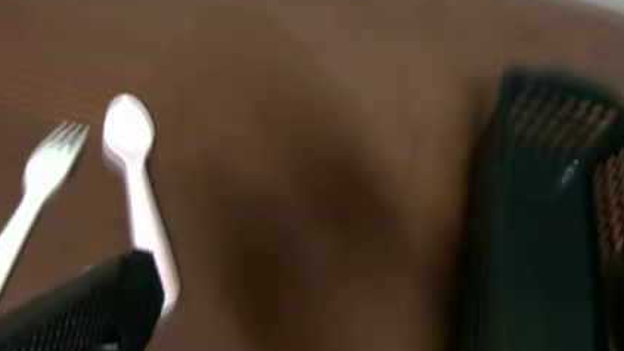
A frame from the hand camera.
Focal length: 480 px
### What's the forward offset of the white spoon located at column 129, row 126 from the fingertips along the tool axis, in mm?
240 mm

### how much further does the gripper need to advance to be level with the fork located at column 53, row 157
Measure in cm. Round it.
21 cm

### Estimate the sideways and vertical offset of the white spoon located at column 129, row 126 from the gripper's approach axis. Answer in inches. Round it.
left by 7 in, then down by 4 in

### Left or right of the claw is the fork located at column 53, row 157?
left

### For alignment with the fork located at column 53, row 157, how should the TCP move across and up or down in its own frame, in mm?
left by 223 mm, then down by 104 mm

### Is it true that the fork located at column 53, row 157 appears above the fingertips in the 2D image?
yes

